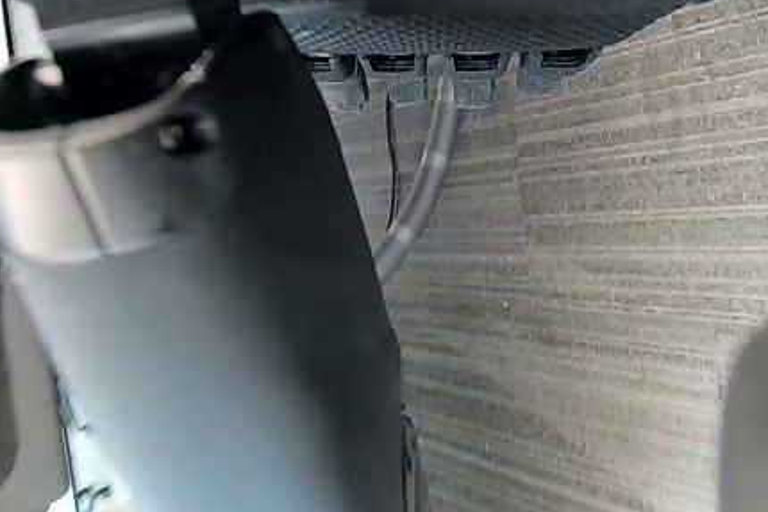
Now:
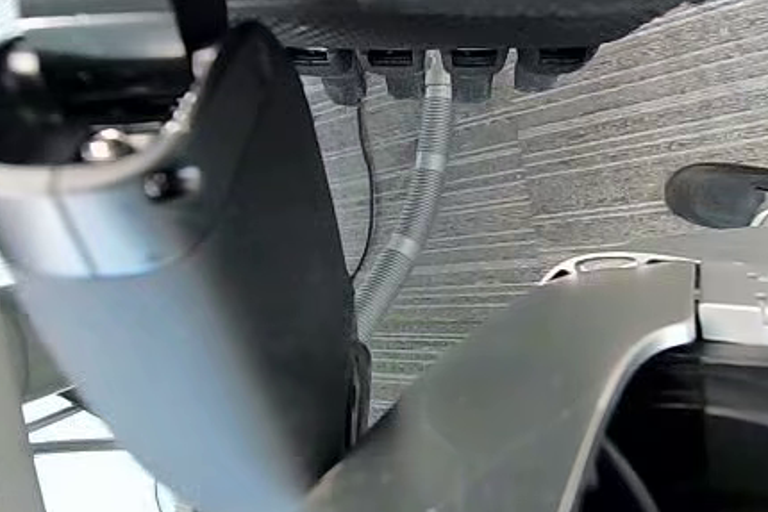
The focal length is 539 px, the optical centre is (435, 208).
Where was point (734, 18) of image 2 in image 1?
[707, 44]
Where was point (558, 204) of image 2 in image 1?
[544, 206]
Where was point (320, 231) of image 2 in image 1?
on the gripper
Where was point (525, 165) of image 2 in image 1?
[520, 168]
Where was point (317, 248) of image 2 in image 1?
on the gripper
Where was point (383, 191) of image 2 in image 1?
[402, 182]
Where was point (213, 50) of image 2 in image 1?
on the gripper
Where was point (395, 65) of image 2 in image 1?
on the gripper
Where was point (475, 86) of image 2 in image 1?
on the gripper
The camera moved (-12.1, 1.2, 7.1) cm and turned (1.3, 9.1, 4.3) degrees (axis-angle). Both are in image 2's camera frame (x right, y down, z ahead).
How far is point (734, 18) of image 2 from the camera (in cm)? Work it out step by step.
Same point in image 1: (707, 44)
Lens distortion: small
With the camera's turn undone = (707, 44) rotated by (-1.3, -9.1, -4.3) degrees = (594, 51)
Parallax in x = 594 - 734 = -140 px
Pixels from centre = 594 - 435 = 159 px
Depth = (focal length × move right - pixels from centre × move ahead) / parallax = (539 × (-12.1) - 159 × 7.1) / (-140) = (-6521.9 - 1128.9) / (-140) = -7650.8 / (-140) = 54.6 cm
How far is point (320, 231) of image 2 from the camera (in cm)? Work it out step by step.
Same point in image 1: it moves with the camera, so can't triangulate
Estimated depth ≈ 6.8 cm
